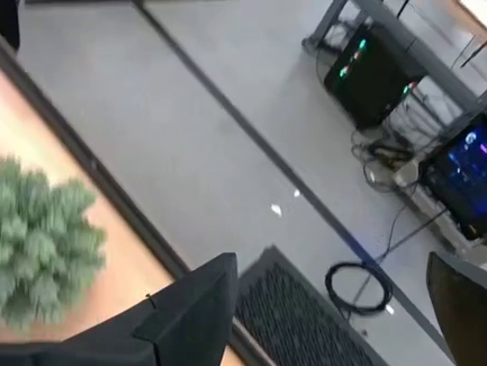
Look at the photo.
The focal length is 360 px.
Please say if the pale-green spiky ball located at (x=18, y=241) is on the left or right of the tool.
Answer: The answer is left.
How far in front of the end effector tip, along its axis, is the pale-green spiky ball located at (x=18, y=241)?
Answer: Looks like 6.4 in.
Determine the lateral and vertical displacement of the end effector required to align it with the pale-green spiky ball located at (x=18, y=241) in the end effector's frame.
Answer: The gripper should go 9.2 in to the left and 2.9 in down.
